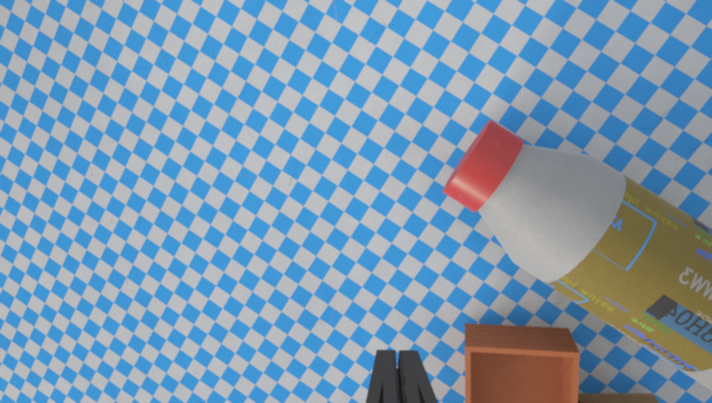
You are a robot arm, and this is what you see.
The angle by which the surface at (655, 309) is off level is 18°.
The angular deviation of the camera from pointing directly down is 16°.
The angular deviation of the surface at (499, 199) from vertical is 60°.
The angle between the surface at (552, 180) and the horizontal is 37°.
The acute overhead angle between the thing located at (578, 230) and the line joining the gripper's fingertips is 30°.
